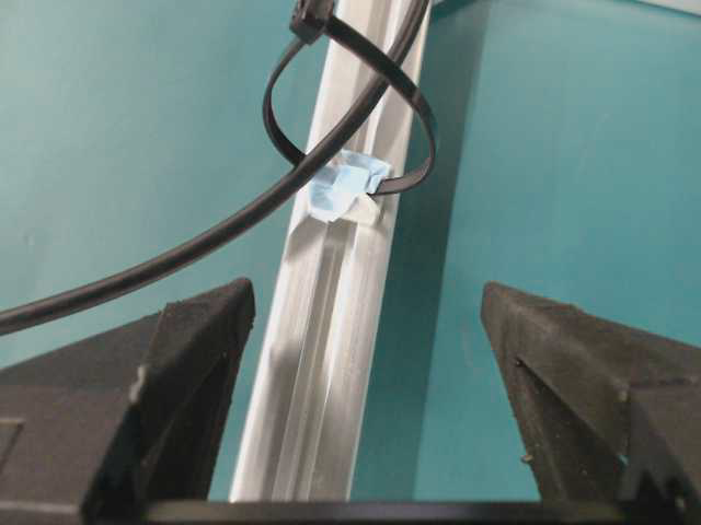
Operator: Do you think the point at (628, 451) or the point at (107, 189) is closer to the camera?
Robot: The point at (628, 451)
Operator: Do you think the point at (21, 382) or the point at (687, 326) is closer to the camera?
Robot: The point at (21, 382)
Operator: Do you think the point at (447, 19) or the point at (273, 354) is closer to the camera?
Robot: The point at (273, 354)
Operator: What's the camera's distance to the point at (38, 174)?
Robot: Approximately 22.5 centimeters
